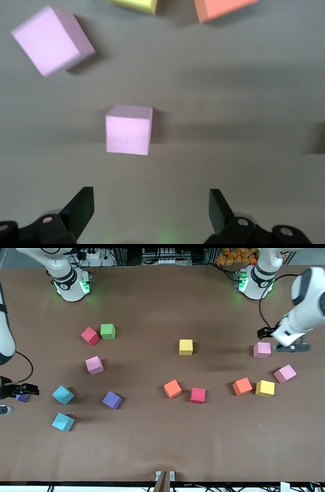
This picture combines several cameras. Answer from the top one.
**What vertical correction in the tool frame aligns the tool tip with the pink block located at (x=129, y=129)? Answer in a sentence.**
Relative to where the jaws point in the wrist view, the pink block located at (x=129, y=129) is 0.044 meters up.

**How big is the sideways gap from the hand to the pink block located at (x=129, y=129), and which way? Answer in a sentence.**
Seen from the wrist camera, the pink block located at (x=129, y=129) is offset from the fingertips by 0.040 meters to the left.

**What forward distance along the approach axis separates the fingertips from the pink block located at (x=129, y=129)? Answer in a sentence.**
The approach-axis offset between the TCP and the pink block located at (x=129, y=129) is 0.124 meters.

